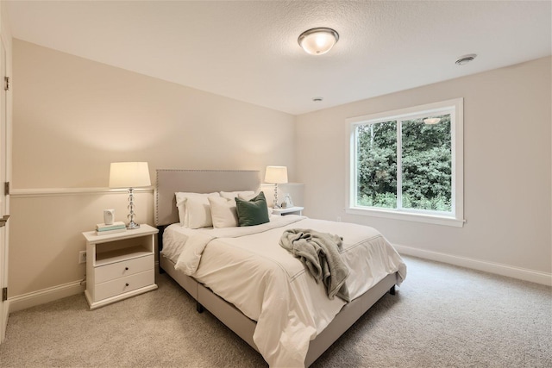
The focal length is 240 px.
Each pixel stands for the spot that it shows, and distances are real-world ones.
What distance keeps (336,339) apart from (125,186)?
2.35 meters

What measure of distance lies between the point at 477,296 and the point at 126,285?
3.55 meters

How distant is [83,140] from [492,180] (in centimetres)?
478

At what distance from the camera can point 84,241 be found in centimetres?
262

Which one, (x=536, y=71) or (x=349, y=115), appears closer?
(x=536, y=71)

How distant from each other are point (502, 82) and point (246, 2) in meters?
3.13

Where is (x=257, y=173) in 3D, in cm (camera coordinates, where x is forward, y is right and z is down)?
(421, -32, -18)

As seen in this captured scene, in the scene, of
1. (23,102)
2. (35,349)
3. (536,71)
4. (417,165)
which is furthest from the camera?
(417,165)

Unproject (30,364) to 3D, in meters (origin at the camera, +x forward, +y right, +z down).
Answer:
(1.60, -1.61, 1.18)

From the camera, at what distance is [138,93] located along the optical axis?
2980 millimetres

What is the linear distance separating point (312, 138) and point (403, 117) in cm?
165

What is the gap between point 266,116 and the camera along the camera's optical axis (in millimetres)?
4512

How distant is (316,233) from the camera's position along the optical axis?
200 cm

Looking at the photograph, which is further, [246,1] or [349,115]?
[349,115]

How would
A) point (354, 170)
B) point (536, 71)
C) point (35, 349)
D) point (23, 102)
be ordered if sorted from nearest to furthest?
point (35, 349)
point (23, 102)
point (536, 71)
point (354, 170)

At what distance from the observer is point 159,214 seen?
117 inches

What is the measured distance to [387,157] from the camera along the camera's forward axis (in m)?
4.07

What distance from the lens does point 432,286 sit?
2.69m

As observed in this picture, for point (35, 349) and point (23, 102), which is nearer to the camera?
point (35, 349)

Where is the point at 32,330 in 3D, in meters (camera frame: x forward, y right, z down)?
(1.95, -1.95, 1.17)

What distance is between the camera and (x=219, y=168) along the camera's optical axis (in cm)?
383

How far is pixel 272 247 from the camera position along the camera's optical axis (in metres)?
1.94

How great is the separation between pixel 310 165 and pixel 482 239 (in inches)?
114
